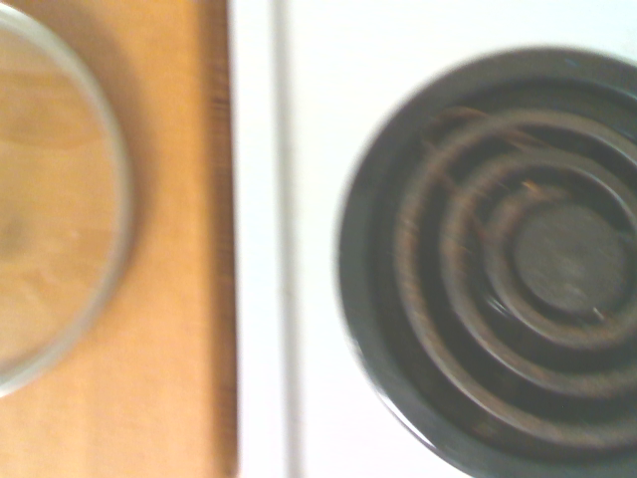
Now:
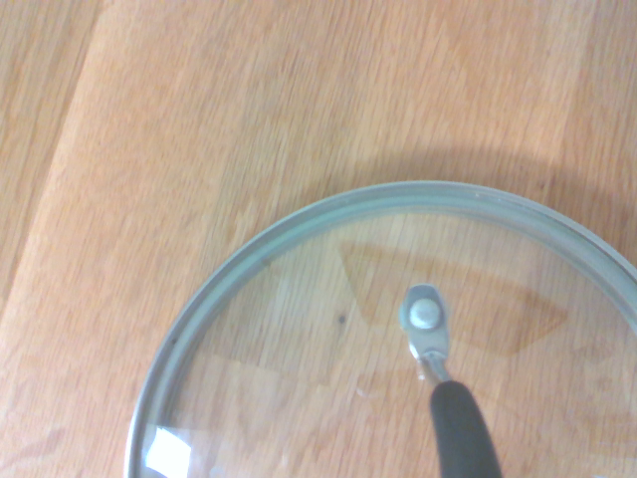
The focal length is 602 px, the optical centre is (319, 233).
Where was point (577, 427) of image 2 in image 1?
[27, 138]
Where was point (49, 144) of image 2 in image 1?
out of view
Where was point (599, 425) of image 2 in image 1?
[41, 132]
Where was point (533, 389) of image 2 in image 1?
out of view
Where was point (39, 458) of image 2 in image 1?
out of view
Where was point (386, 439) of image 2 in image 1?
out of view
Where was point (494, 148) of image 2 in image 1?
out of view
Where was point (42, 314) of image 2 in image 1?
out of view
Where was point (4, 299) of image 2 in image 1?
out of view
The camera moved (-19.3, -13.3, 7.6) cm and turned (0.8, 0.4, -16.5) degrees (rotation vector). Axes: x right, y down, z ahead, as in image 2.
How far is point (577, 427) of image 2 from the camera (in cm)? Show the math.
Match in image 1: (27, 138)
Lens distortion: small
Corrected for the turn = (27, 138) rotated by (-0.8, -0.4, 16.5) degrees = (61, 67)
Disparity in x = 61 - 577 = -516 px
Pixels from centre = 61 - 319 = -258 px
Depth = (focal length · move right - pixels from centre · move ahead) / disparity = (602 · (-19.3) - (-258) · 7.6) / (-516) = (-11618.6 - (-1960.8)) / (-516) = -9657.8 / (-516) = 18.7 cm
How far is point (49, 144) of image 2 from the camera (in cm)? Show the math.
Match in image 1: out of view, so can't triangulate
Depth by eye ≈ 19.8 cm
